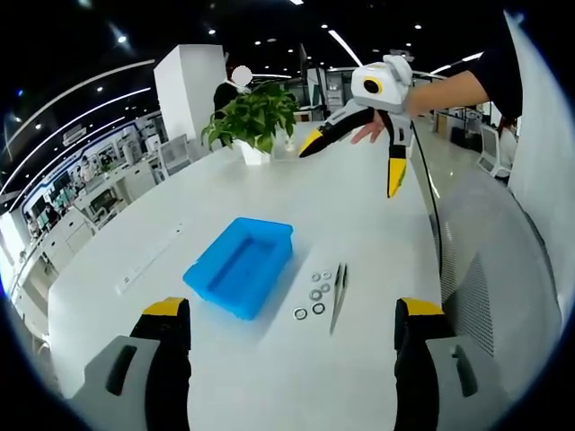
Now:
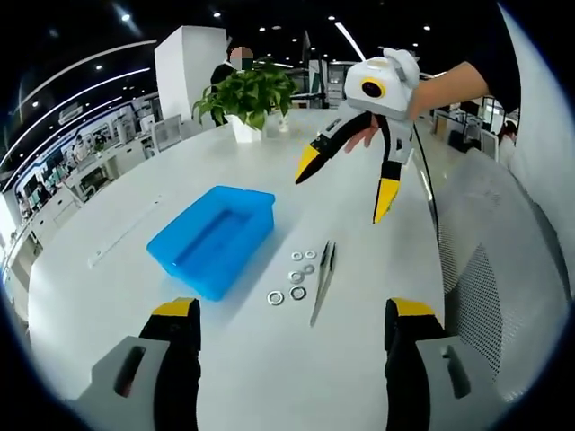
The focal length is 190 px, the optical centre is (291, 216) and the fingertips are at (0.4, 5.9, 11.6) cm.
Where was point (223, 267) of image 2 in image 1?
[255, 293]
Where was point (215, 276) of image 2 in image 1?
[247, 299]
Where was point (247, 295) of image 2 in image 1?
[275, 314]
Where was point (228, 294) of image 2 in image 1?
[259, 313]
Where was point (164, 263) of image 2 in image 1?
[199, 290]
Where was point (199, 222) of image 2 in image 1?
[226, 251]
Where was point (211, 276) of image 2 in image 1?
[244, 299]
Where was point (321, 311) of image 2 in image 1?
[338, 322]
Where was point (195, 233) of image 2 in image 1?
[223, 262]
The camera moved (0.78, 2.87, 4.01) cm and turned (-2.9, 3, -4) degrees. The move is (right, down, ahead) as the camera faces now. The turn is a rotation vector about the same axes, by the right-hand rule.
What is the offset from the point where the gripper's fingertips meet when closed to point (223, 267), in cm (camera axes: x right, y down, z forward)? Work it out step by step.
Same point in image 1: (255, 293)
Lens distortion: too large to triangulate
Estimated depth ≈ 19.1 cm
Right of the camera ≈ -7.3 cm
Down from the camera ≈ 5.5 cm
Offset = (right, down, depth) - fingertips = (-7.3, 5.5, 19.1) - (0.4, 5.9, 11.6) = (-7.7, -0.4, 7.5) cm
If I closed now, would that point be between the fingertips? no
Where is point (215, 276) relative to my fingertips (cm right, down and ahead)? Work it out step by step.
Same point in image 1: (247, 299)
Lens distortion: too large to triangulate
Estimated depth ≈ 17.9 cm
Right of the camera ≈ -7.9 cm
Down from the camera ≈ 6.2 cm
Offset = (right, down, depth) - fingertips = (-7.9, 6.2, 17.9) - (0.4, 5.9, 11.6) = (-8.3, 0.3, 6.3) cm
If I closed now, would that point be between the fingertips? no
